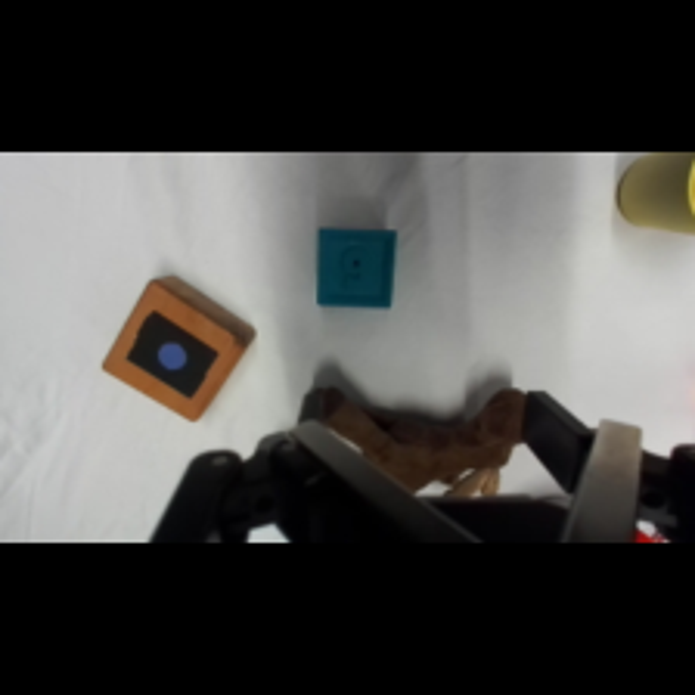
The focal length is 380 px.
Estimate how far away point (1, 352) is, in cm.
33.7
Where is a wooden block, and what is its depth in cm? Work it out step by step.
Location: (178, 345)
Endpoints: (130, 317), (226, 381)
Size in the image = sqrt((226 - 130)**2 + (381 - 317)**2) = 115 px
Physical size ~ 8.9 cm
Depth = focal length * physical size / size in the image = 380 * 8.9 / 115 = 29.4 cm
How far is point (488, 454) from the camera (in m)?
0.313
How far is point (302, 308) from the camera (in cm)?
33.3
